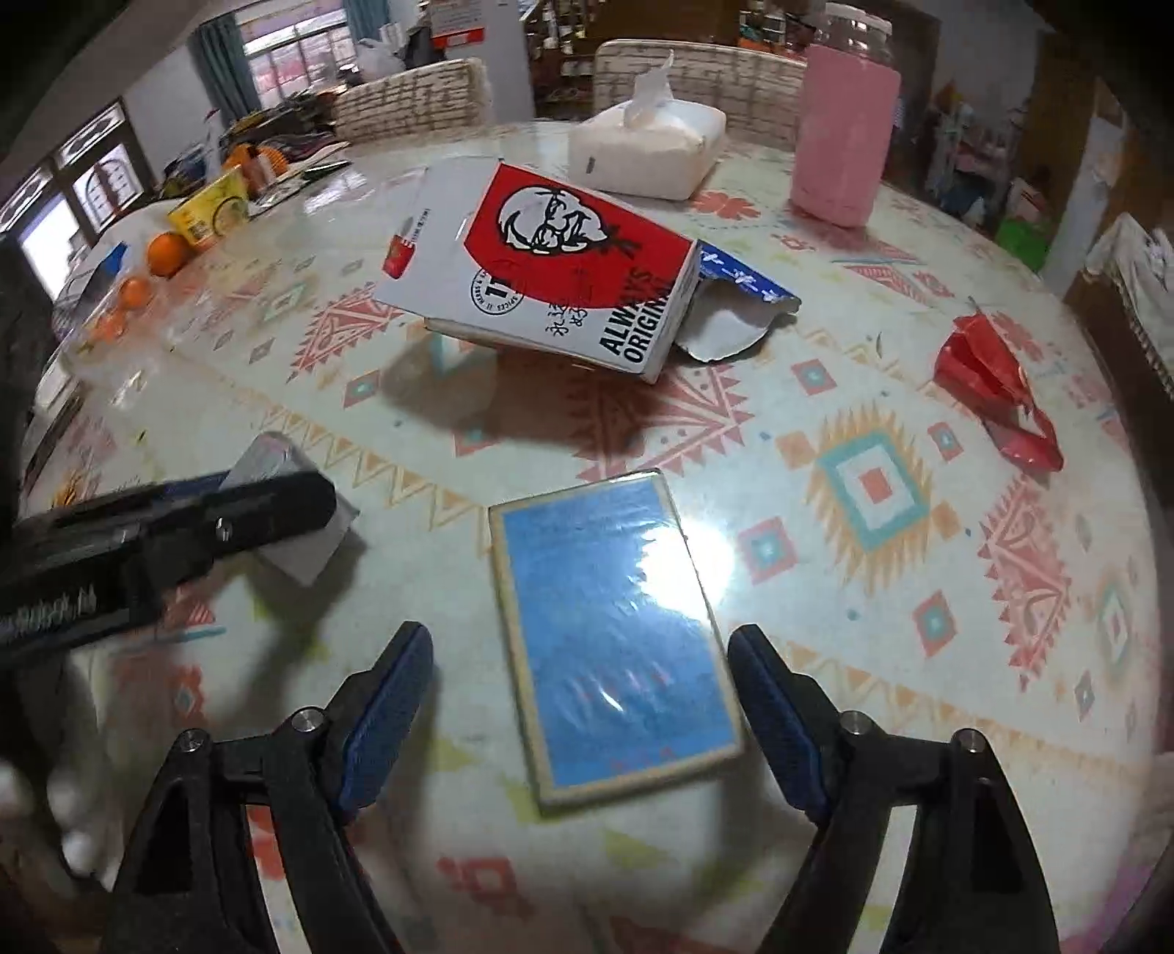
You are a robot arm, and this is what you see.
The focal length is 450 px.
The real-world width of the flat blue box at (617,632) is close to 0.054 metres.
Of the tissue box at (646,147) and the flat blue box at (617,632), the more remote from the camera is the tissue box.
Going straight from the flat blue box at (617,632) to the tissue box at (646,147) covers 0.300 metres.
